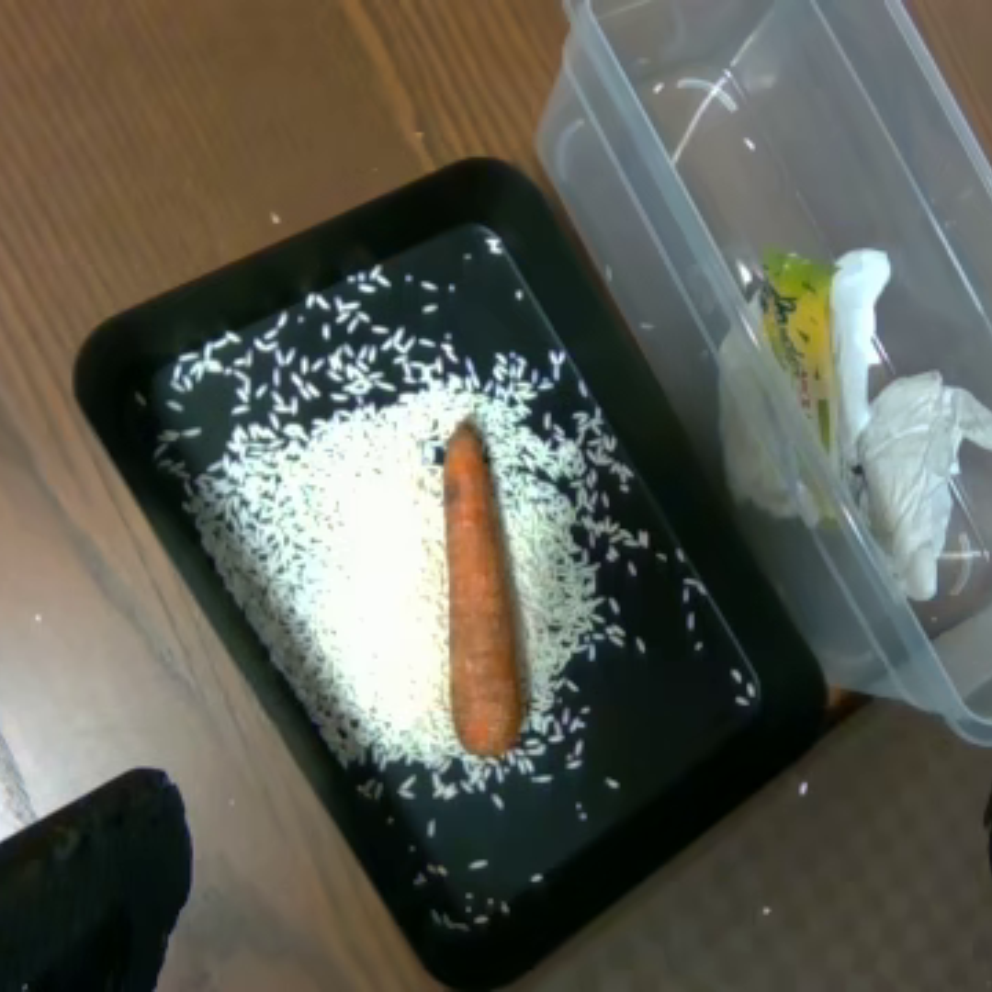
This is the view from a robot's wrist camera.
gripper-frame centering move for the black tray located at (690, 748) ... 5 cm right, then 19 cm down
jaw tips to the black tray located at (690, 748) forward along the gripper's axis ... 23 cm
